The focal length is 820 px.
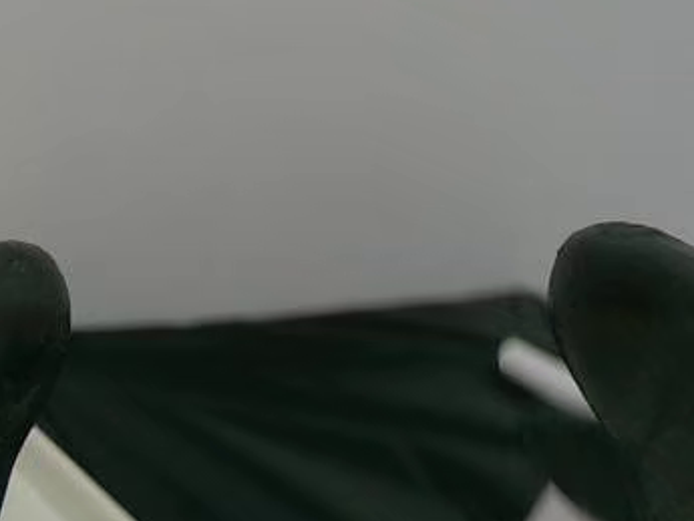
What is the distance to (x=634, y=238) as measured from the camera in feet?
0.313

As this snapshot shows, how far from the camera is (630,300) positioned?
89mm

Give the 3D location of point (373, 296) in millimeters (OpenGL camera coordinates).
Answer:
(24, -36, -805)

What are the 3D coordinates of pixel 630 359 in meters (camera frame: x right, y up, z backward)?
(0.029, -0.010, -0.089)

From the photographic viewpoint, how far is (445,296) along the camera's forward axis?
833 millimetres

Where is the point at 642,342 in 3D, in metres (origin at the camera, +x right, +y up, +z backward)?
(0.030, -0.008, -0.087)

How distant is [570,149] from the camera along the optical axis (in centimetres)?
81.5

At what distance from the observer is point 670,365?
8.1cm

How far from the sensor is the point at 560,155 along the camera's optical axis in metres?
0.815

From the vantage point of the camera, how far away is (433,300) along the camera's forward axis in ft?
2.728

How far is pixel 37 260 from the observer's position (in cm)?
9.1

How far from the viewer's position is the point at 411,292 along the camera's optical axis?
0.815 metres
